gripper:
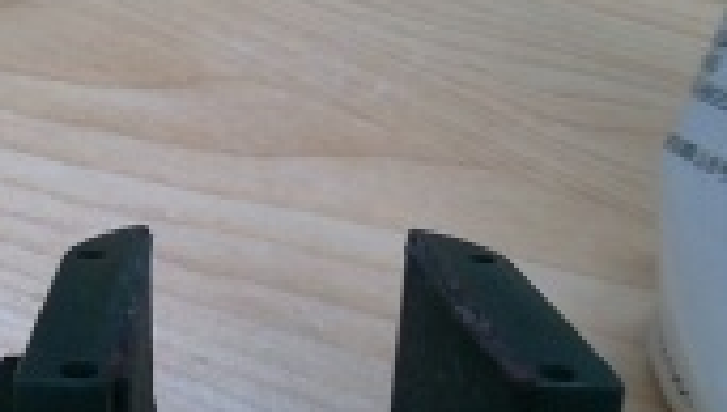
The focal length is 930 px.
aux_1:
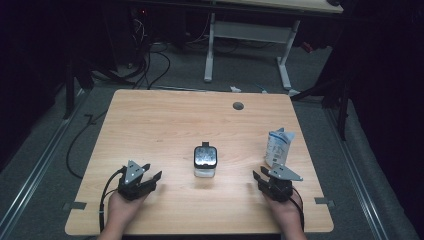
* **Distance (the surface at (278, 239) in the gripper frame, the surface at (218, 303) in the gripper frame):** 0.7 inches
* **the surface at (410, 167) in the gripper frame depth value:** 7.4 inches
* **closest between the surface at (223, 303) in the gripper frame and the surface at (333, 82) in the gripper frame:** the surface at (223, 303) in the gripper frame
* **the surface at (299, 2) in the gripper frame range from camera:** 8.8 inches
